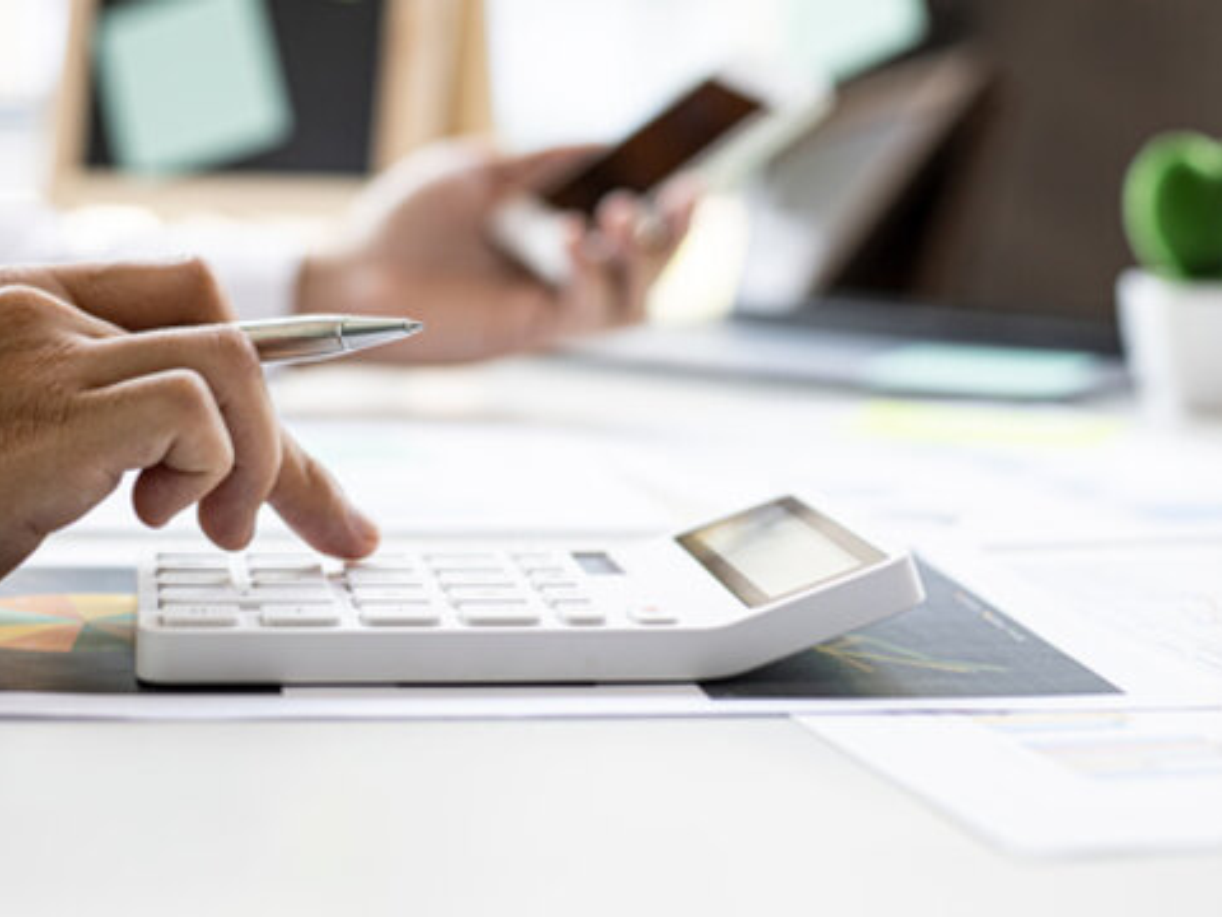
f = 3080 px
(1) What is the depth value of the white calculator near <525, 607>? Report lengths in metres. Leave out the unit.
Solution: 0.674
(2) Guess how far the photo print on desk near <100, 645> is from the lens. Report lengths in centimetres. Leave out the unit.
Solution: 67.9
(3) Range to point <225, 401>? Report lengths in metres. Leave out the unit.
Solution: 0.675
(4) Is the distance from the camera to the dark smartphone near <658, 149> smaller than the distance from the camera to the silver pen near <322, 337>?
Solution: nope
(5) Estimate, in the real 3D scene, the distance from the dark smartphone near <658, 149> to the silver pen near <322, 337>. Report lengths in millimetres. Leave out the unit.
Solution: 489
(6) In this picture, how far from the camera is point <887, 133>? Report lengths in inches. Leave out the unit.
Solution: 57.5
